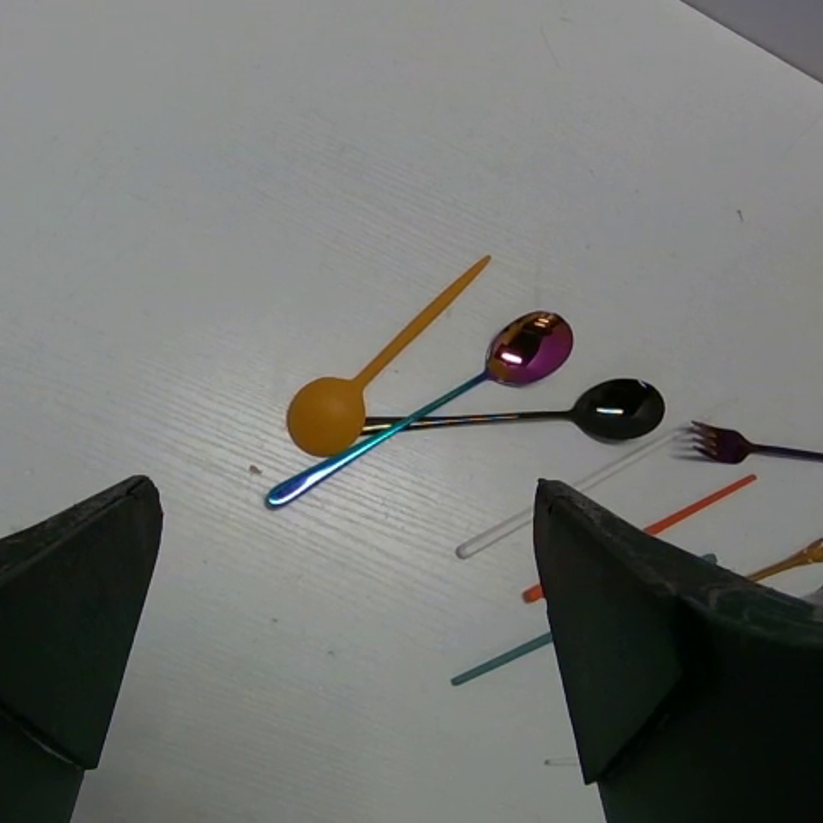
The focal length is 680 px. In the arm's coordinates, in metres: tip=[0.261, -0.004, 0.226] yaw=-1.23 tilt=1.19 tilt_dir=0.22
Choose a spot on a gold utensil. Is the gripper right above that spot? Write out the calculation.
Gold utensil: pixel (815, 552)
Going straight down, the gripper lands at: (240, 564)
Gap right in the image ≈ 0.375 m
Gap up in the image ≈ 0.016 m
Image right, in the arm's axes = (cos(yaw), sin(yaw)) = (cos(-1.23), sin(-1.23)) = (0.334, -0.942)
Image up, in the arm's axes = (-sin(yaw), cos(yaw)) = (0.942, 0.334)
Move = gap right * image right + gap up * image up = 0.375 * (0.334, -0.942) + 0.016 * (0.942, 0.334) = (0.140, -0.348) m
Goal = tip + move = (0.261, -0.004) + (0.140, -0.348) = (0.401, -0.352) m
Distance to move = sqrt(0.140^2 + (-0.348)^2) = 0.375 m
Lined up (within 0.02 m)? 0.375 >= 0.02, so no
